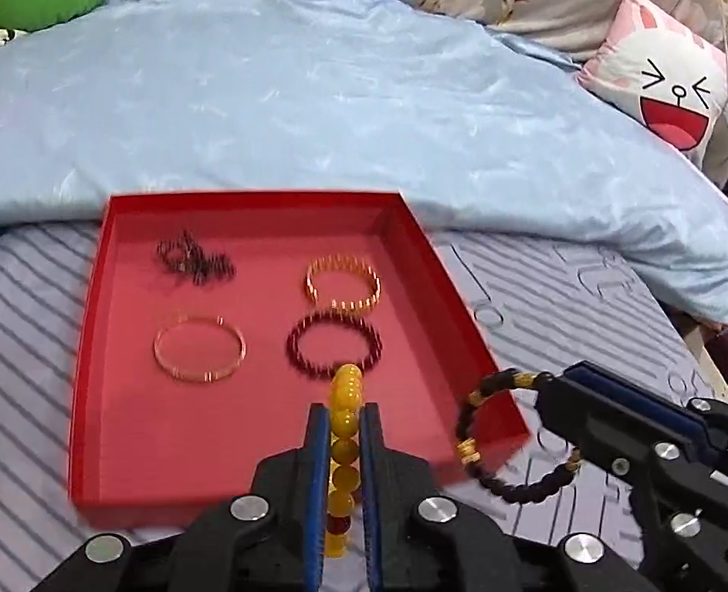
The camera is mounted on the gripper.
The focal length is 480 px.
Input: What's the depth to point (124, 370)?
A: 27.5 cm
B: 59.2 cm
Output: A
Input: closest to cam between point (308, 268) and point (291, 560)?
A: point (308, 268)
B: point (291, 560)
Output: B
Input: between point (584, 107) and point (176, 373) which is further from camera
A: point (584, 107)
B: point (176, 373)
Output: A
Input: How far does point (18, 197) lie from the point of view of this shot?
A: 31.4 cm
B: 14.9 cm
Output: A
Input: What depth would a depth sensor at the camera report for point (225, 157)?
A: 14.3 cm
B: 40.7 cm
C: 24.1 cm
Output: B
